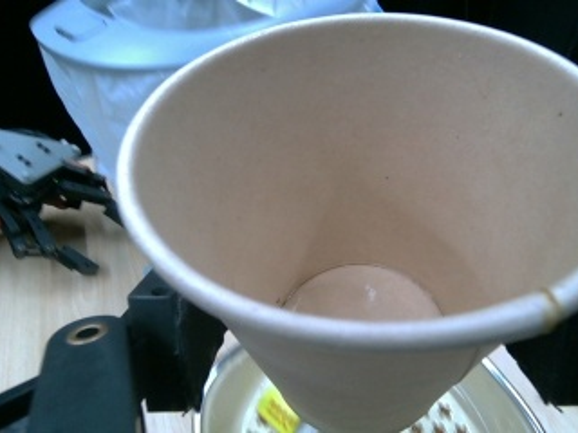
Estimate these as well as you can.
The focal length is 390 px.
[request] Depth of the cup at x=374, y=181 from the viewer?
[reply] It's about 122 millimeters away.
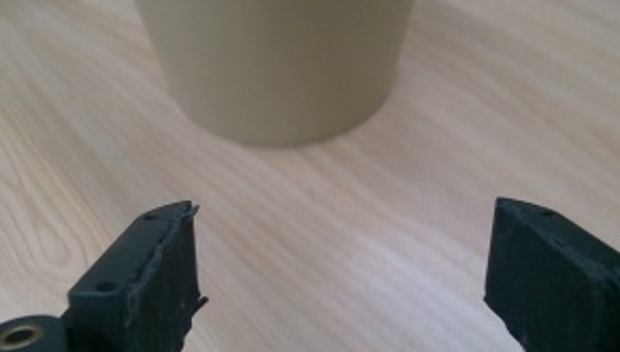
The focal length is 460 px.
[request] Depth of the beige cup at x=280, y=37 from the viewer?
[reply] It's about 196 millimeters away.
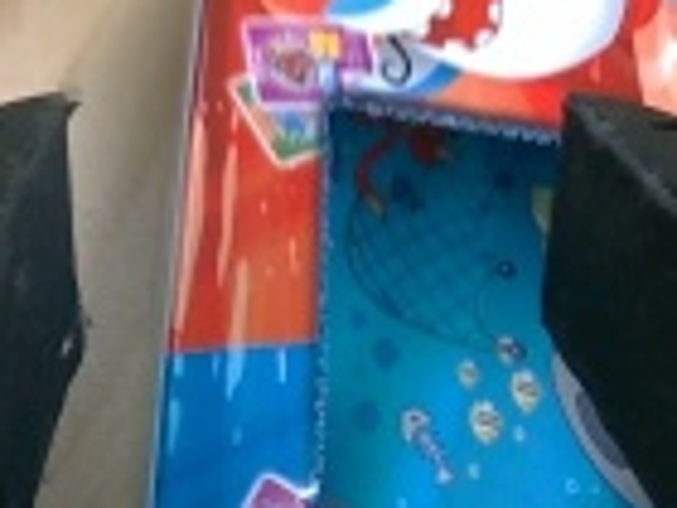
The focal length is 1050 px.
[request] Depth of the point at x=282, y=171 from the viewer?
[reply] It's about 110 millimeters away.
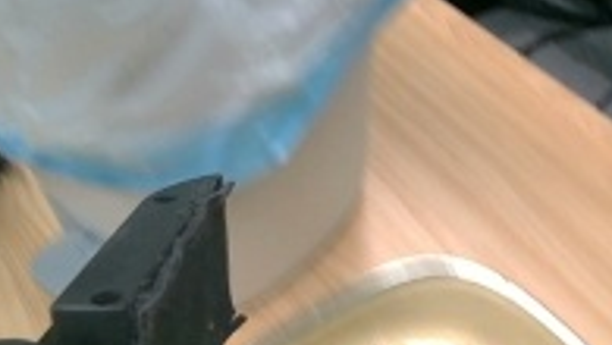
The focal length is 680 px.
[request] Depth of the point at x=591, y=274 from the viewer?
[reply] It's about 412 millimeters away.
